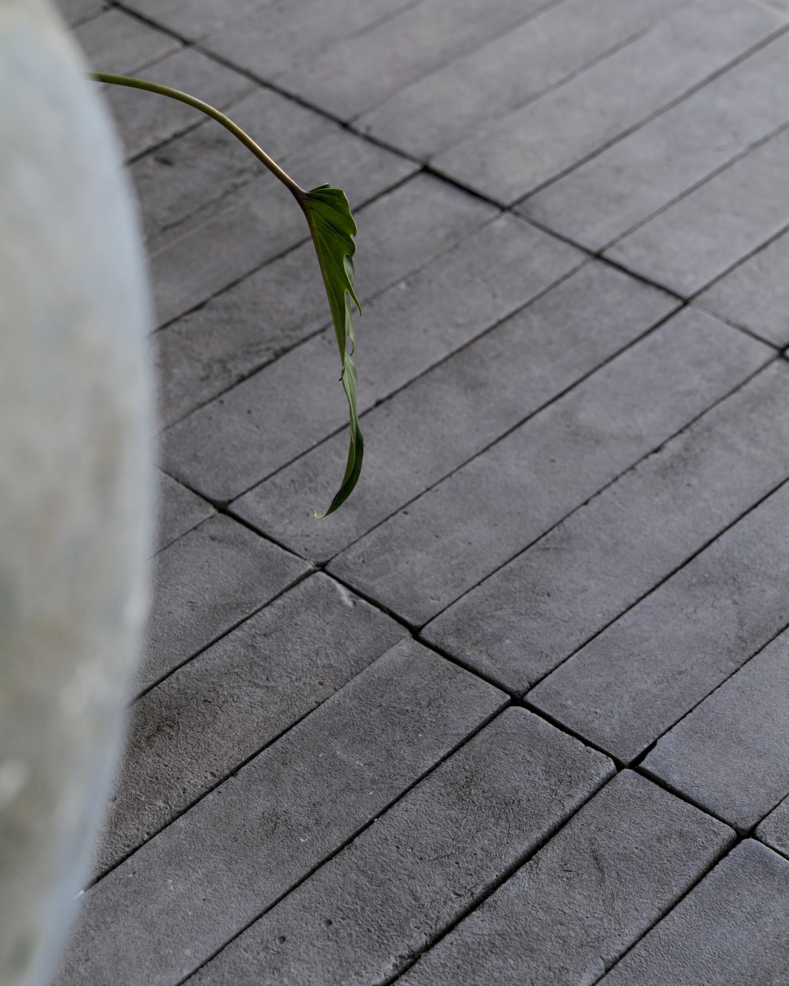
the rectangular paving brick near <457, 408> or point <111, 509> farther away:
rectangular paving brick near <457, 408>
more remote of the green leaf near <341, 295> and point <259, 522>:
point <259, 522>
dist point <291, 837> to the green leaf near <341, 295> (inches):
9.0
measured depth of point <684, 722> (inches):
32.0
